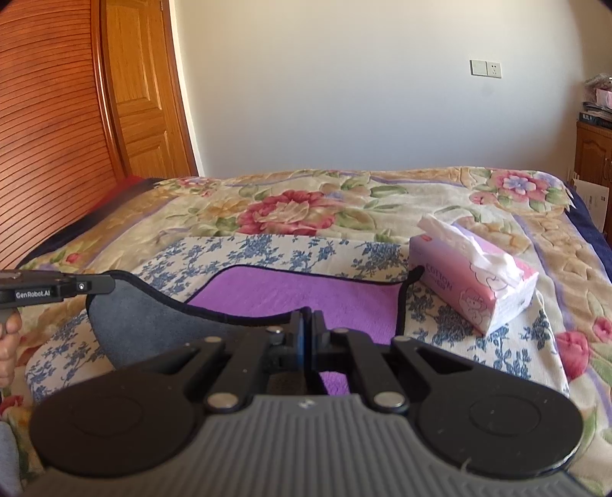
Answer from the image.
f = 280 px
- camera range to the pink tissue box at (474, 290): 10.0in
- depth at the surface at (469, 338): 10.2in
- estimated 3D distance, the pink tissue box at (474, 290) to the surface at (85, 166): 45.5in
- camera depth of the surface at (461, 61): 41.5in
- the surface at (279, 246) z distance from camera: 19.7in
- the surface at (85, 166) z-depth: 29.8in
- depth to the surface at (524, 154): 45.2in
